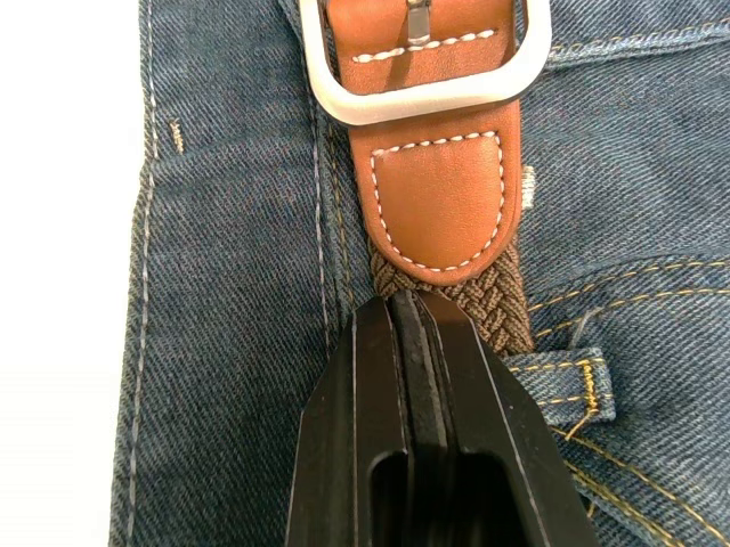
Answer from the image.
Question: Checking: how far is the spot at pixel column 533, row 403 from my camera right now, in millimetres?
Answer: around 63 mm

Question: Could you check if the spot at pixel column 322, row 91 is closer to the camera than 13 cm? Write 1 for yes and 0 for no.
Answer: 1

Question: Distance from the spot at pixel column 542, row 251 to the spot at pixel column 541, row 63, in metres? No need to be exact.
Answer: around 0.04 m

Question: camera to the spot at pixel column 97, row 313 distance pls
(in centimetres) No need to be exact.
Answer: around 9 cm

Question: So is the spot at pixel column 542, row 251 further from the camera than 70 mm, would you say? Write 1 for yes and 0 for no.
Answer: 1

